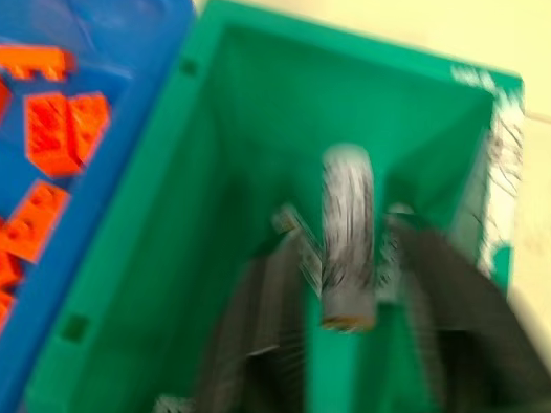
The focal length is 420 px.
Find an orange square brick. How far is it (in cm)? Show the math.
Pixel: (25, 233)
Edges: (14, 255), (50, 185)
Size in pixels = √((50 - 14)² + (255 - 185)²) = 79 px
Actual size ≈ 3.3 cm
Distance = focal length × actual size / size in pixels = 420 × 3.3 / 79 = 17.5 cm
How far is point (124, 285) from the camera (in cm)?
11.5
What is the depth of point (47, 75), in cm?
20.8
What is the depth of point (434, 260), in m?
0.077
